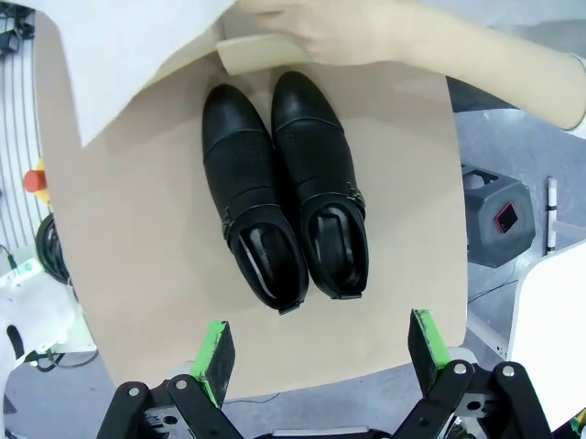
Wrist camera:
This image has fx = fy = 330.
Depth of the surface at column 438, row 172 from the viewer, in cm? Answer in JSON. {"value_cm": 42.4}
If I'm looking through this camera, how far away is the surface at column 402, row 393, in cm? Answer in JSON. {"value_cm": 152.0}
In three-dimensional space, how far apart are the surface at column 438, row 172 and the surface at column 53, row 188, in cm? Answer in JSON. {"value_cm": 55.5}
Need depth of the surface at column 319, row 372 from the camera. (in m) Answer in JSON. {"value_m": 0.475}
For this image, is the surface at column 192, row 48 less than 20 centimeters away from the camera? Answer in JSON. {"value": false}
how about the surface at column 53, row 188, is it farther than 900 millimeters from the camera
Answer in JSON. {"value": false}
